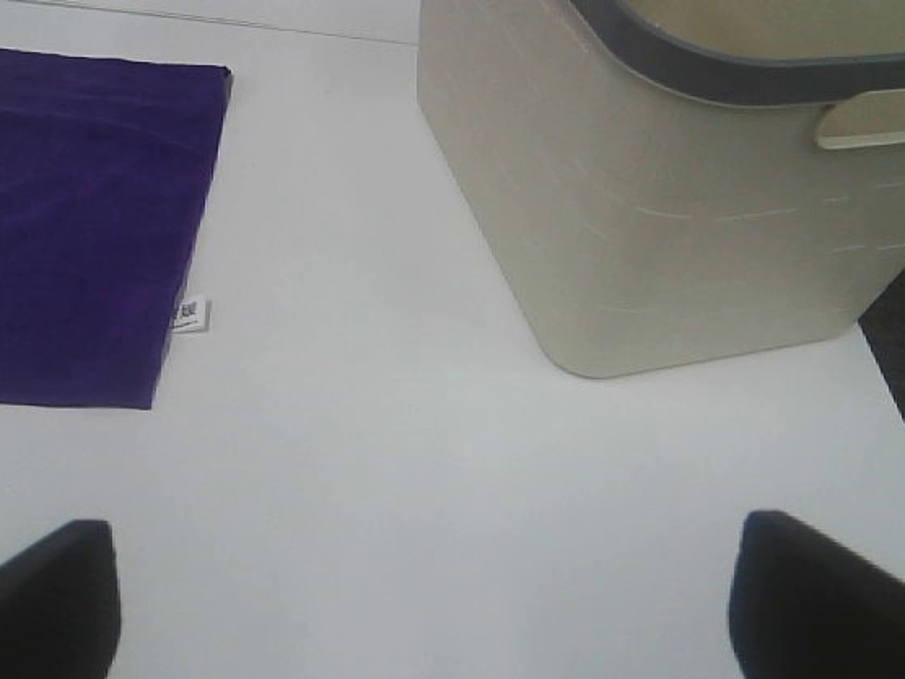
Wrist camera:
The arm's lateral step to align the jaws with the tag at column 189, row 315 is 12 cm left.
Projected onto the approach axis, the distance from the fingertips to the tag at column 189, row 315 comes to 34 cm.
